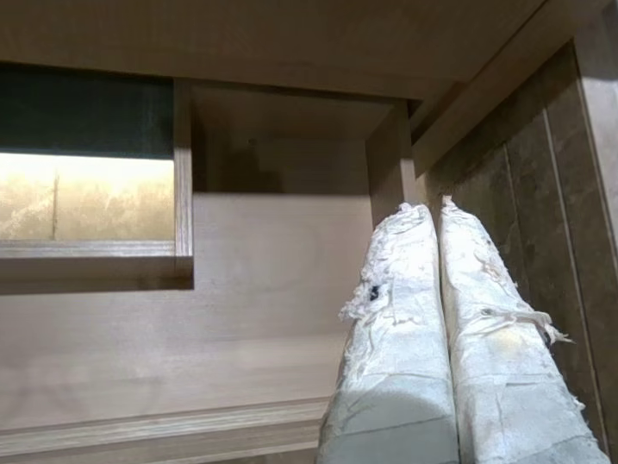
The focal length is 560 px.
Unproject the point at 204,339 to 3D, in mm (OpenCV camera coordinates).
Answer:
(-122, 129, 682)

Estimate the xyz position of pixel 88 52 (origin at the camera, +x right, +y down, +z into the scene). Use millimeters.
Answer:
(-195, -161, 538)

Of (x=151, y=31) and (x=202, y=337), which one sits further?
(x=202, y=337)

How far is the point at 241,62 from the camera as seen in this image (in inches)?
22.14

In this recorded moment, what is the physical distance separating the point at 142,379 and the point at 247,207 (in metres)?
0.24

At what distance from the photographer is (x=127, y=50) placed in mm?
536

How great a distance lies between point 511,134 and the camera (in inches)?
25.02

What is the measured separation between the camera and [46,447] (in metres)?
0.51

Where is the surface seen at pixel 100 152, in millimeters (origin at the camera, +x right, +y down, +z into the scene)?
(-248, -95, 716)

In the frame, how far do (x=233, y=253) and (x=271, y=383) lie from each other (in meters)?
0.17

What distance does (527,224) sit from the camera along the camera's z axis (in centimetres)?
60.6

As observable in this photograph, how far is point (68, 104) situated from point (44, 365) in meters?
0.31

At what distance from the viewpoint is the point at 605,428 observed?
474mm

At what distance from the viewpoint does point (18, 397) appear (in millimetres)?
622

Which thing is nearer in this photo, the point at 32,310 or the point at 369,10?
the point at 369,10

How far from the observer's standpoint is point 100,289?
67.2 cm

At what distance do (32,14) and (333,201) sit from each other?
407 mm

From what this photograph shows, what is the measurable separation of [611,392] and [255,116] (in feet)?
1.62

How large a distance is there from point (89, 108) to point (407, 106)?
1.285 ft

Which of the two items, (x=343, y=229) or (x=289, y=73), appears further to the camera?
(x=343, y=229)

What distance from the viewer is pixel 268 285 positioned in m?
0.72
